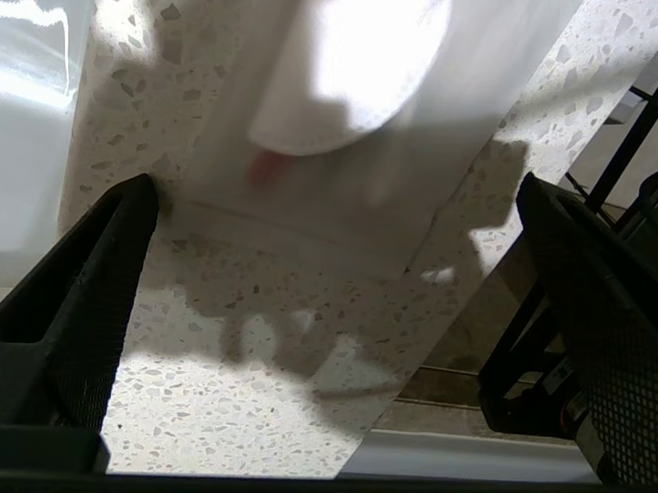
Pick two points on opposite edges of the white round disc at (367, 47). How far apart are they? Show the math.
True span ≈ 3.3 cm
Edges: (293, 17), (427, 72)
Span in the image = √((427 - 293)² + (72 - 17)²) = 145 px
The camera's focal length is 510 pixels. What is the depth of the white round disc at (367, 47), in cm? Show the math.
Depth = focal length · true span / span in the image = 510 · 3.3 / 145 = 11.6 cm
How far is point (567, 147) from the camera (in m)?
0.139
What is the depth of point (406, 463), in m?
0.706
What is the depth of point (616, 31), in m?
0.121
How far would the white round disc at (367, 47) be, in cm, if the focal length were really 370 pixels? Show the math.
Depth = focal length · true span / span in the image = 370 · 3.3 / 145 = 8.4 cm
